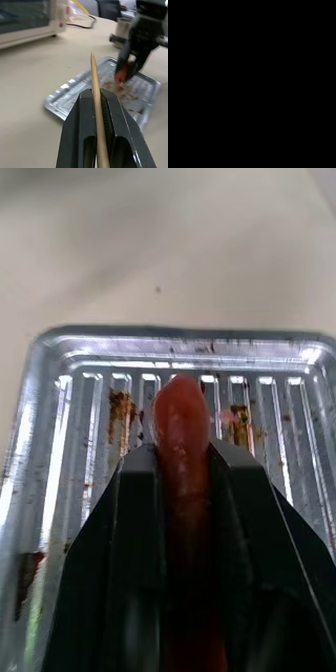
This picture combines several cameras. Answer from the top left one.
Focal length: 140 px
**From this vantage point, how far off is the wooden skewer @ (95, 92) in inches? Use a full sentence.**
From the viewpoint of this photo, the wooden skewer @ (95, 92) is 3.6 inches away.

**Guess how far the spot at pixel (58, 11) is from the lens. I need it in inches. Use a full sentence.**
The spot at pixel (58, 11) lies at roughly 15.7 inches from the camera.

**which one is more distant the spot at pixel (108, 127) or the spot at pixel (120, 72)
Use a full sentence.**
When the spot at pixel (108, 127) and the spot at pixel (120, 72) are compared by camera distance, the farther is the spot at pixel (120, 72).

